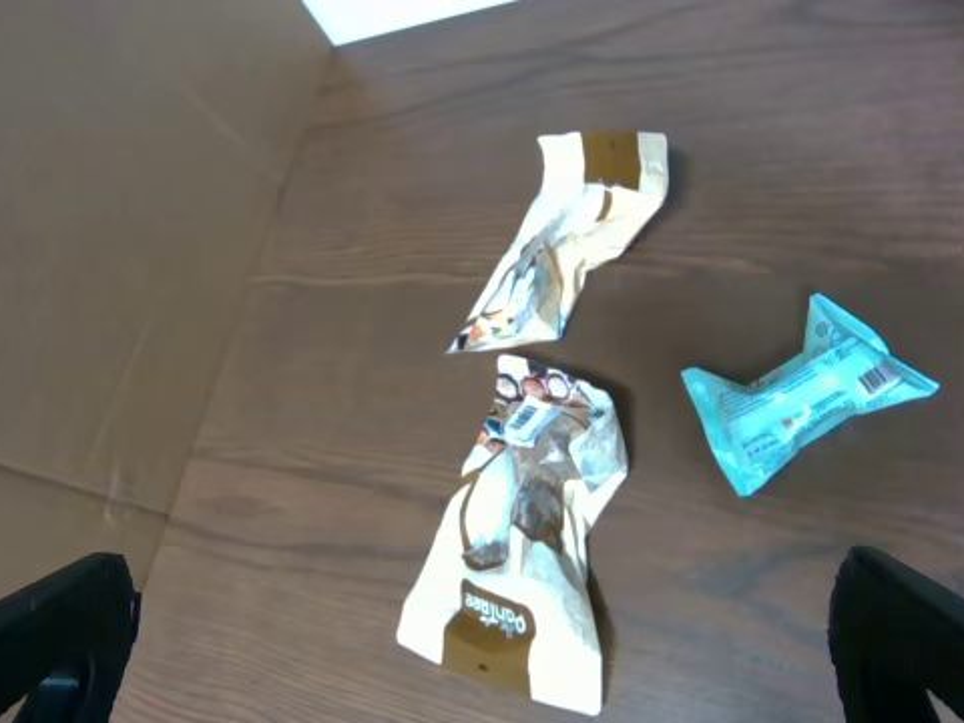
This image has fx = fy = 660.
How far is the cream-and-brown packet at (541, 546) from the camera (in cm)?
42.7
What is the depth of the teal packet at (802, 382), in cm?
37.5
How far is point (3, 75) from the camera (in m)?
0.489
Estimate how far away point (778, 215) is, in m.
0.476
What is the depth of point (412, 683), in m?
0.459
